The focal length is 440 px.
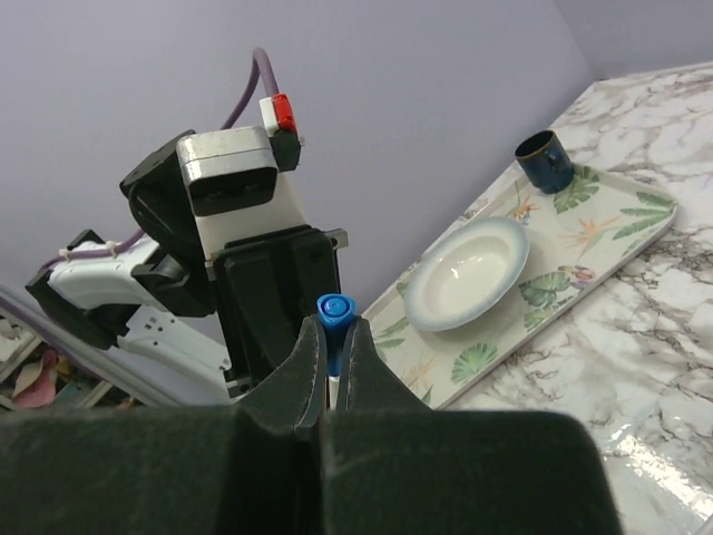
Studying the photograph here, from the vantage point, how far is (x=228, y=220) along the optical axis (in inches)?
8.97

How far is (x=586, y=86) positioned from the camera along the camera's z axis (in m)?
0.86

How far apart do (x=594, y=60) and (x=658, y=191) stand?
456 millimetres

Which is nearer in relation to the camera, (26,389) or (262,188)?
(262,188)

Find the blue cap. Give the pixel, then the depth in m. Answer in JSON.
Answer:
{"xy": [333, 309], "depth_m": 0.133}

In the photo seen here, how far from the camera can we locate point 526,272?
59.7 cm

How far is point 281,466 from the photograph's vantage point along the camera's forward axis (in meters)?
0.05

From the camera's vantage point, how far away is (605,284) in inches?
19.69

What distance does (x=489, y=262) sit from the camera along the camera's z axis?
64.0cm

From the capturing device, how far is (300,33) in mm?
711

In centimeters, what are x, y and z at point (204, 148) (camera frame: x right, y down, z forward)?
(-6.8, -5.3, 19.1)

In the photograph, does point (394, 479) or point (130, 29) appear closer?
point (394, 479)

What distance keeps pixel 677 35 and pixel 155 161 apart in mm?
784

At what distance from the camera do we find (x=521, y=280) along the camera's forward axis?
59.2 centimetres

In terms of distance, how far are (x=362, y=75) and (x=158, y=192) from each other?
1.908ft

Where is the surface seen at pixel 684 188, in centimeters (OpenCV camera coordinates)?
(38.6, -9.6, 51.3)

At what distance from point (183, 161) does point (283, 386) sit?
142 millimetres
